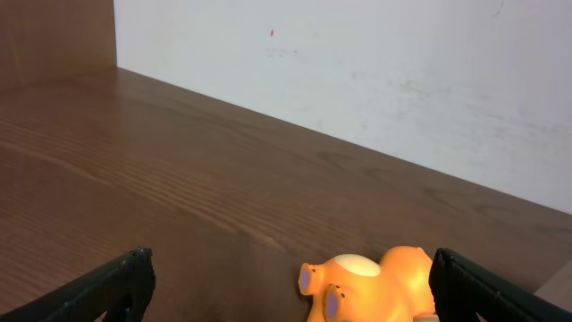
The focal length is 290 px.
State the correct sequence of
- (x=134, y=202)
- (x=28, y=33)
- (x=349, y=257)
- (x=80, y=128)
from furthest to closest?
(x=28, y=33) > (x=80, y=128) > (x=134, y=202) > (x=349, y=257)

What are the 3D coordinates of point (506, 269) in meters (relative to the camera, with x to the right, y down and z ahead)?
(0.290, 0.143, 0.381)

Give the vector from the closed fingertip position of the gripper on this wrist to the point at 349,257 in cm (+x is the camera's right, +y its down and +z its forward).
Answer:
(5.3, 4.8, 15.3)

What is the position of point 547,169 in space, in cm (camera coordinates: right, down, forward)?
(48.6, 1.4, 53.7)

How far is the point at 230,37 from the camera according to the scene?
0.583m

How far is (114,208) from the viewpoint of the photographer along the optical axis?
0.318 m

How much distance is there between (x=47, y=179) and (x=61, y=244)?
110 millimetres

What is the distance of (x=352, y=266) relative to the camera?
23.6cm

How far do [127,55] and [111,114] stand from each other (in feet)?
0.807

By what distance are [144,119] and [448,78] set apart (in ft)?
1.777

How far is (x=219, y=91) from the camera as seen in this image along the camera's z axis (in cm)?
64.4

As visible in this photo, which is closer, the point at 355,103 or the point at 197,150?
the point at 197,150

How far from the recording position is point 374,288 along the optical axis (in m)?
0.220

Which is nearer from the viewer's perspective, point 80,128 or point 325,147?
point 80,128

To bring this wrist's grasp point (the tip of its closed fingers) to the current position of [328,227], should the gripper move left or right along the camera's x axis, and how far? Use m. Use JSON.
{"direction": "right", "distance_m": 0.053}

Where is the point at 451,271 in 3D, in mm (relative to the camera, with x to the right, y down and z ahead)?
(47, 32, 83)

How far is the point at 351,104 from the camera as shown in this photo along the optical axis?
22.77 inches

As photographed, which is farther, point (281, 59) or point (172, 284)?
point (281, 59)

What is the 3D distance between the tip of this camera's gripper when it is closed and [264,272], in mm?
213

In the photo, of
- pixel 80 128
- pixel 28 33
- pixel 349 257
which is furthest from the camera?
pixel 28 33

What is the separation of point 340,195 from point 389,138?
0.722 feet

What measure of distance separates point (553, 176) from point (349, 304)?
0.570 meters

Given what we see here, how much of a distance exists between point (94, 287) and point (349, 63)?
1.797 ft

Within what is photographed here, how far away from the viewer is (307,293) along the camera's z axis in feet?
0.786

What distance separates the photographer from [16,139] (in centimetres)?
38.0

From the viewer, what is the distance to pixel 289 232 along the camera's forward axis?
35.0cm

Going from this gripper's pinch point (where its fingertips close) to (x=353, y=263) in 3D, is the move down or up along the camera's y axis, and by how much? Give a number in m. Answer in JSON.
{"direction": "down", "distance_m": 0.050}
